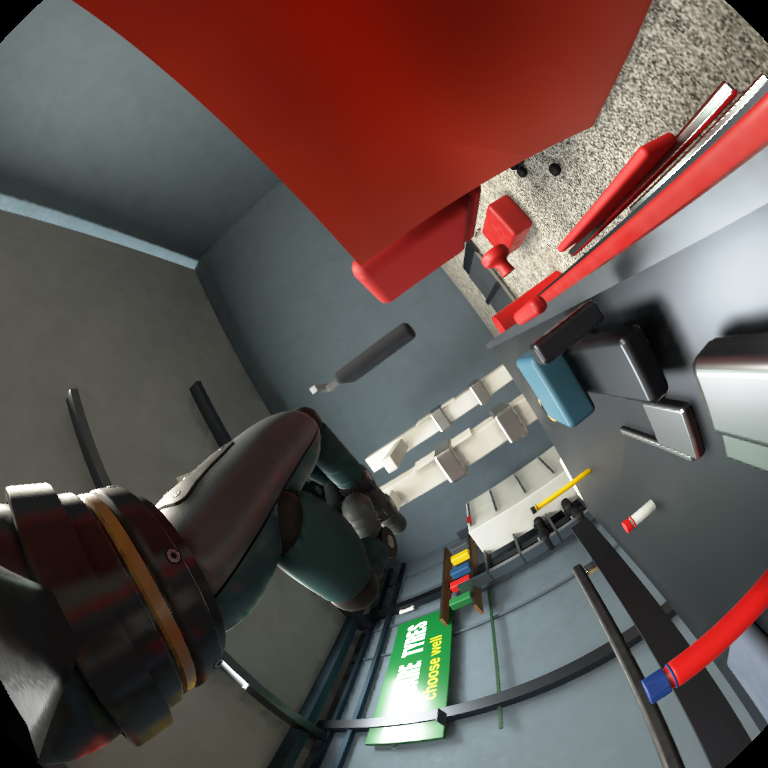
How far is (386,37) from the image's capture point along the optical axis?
21.3cm

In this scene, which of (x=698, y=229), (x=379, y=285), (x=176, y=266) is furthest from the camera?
(x=176, y=266)

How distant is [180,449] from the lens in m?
3.325

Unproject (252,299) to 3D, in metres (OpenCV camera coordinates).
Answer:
(-2.671, -1.716, 5.743)

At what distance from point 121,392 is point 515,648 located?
17.150 ft

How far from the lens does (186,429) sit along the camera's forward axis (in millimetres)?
3613

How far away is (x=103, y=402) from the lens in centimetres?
254.3

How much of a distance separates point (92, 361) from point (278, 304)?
3.618 meters

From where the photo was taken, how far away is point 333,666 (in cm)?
263.5

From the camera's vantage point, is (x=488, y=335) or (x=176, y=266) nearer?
(x=488, y=335)

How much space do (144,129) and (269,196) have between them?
10.869 ft

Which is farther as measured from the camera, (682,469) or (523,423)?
(523,423)

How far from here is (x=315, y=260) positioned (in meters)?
5.432

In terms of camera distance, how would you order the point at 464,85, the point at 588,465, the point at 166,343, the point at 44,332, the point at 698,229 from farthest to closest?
the point at 166,343 > the point at 44,332 > the point at 588,465 > the point at 464,85 > the point at 698,229

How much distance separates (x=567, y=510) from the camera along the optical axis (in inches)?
124.97

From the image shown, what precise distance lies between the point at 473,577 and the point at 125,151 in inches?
308.56

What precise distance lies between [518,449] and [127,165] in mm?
8106

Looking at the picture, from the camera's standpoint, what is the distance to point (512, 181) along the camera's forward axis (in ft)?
4.582

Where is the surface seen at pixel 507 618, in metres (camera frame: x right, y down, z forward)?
(1.354, 2.570, 2.520)

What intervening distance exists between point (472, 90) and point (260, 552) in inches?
26.68

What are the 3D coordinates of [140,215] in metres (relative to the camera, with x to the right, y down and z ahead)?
(-4.469, -3.092, 3.832)

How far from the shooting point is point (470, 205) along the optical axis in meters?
0.945
